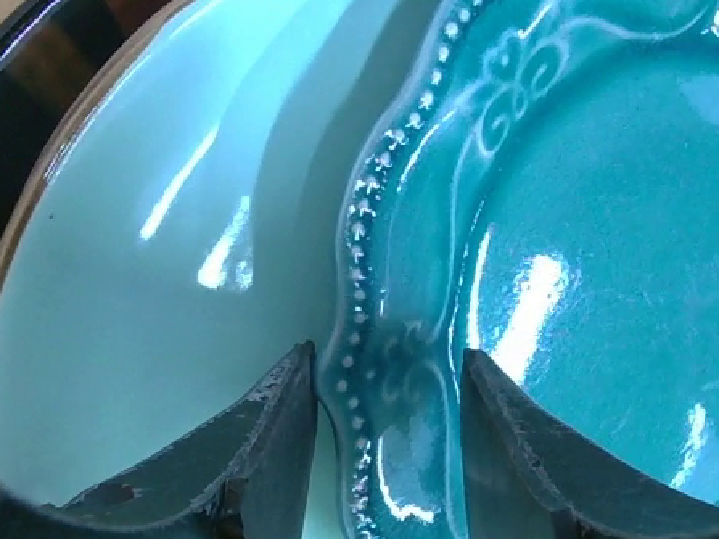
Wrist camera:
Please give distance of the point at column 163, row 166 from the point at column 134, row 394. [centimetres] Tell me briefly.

Straight line: 4.3 cm.

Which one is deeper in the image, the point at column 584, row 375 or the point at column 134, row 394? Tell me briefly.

The point at column 584, row 375, by depth.

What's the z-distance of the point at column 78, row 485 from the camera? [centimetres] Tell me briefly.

Roughly 12.7 cm.

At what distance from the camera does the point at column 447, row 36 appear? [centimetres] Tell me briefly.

Maybe 13.0 cm.

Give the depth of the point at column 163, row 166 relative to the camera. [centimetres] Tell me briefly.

12.8 cm or so.

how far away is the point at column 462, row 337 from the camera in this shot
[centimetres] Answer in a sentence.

The depth is 15.1 cm.

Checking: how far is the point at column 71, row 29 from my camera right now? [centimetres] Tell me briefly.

Estimated at 11.8 cm.

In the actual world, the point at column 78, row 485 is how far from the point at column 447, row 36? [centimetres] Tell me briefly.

10.7 cm

